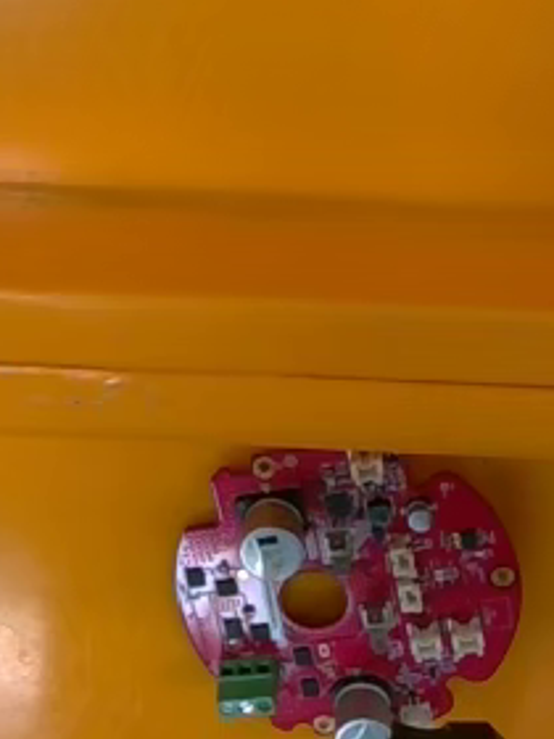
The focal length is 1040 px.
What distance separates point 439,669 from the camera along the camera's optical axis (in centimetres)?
29.6

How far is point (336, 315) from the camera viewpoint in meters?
0.20

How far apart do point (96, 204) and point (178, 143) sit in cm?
2.5

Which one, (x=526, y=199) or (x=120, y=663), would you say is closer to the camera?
(x=526, y=199)

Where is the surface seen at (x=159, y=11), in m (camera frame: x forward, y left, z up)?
(0.232, 0.027, 0.083)

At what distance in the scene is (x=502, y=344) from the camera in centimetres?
20.4

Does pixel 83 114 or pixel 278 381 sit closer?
pixel 278 381

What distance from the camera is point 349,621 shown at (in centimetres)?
29.3

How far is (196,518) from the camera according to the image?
0.28 metres

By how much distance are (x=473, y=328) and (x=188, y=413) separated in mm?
57

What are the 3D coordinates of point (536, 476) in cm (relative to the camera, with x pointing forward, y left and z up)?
(29.0, -6.9, -2.8)

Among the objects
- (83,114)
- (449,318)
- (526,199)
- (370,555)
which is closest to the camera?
(449,318)

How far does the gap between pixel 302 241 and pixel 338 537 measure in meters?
0.09

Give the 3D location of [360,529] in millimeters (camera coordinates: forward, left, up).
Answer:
(278, -21, -41)

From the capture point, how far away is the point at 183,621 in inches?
11.70

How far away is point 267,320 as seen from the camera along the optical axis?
7.74 inches

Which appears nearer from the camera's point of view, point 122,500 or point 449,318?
point 449,318

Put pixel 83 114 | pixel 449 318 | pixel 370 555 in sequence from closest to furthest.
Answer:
pixel 449 318 → pixel 83 114 → pixel 370 555

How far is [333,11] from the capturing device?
237mm

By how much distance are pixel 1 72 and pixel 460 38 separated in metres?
0.11

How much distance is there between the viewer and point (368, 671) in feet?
0.98

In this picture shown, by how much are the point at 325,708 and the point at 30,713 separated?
0.278ft
